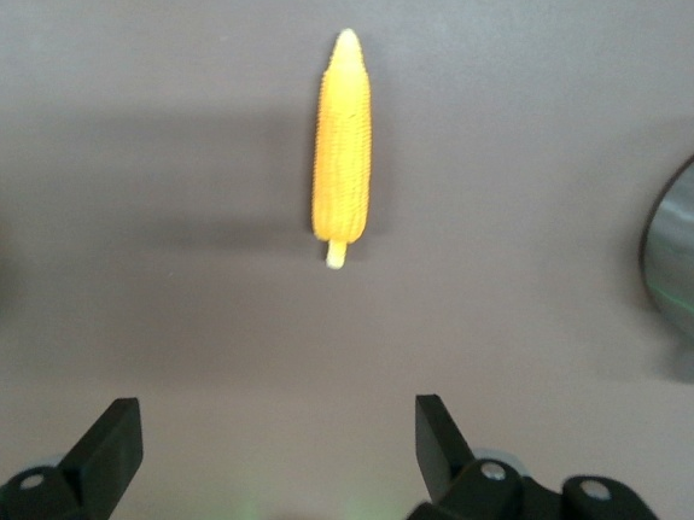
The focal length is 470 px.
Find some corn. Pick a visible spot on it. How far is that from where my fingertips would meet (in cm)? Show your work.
Where the fingertips would meet: at (280, 402), depth ≈ 16.4 cm
Corn: at (344, 134), depth ≈ 39.5 cm
Ahead = object depth - fingertip depth = 39.5 - 16.4 = 23.1 cm
Right of the fingertips ≈ 3.9 cm
Down from the fingertips ≈ -14.2 cm
Distance = √(ahead² + right² + down²) = √(23.1² + 3.9² + (-14.2)²) = 27.4 cm
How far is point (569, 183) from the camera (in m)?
0.427
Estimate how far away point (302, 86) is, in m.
0.418
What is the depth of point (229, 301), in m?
0.494
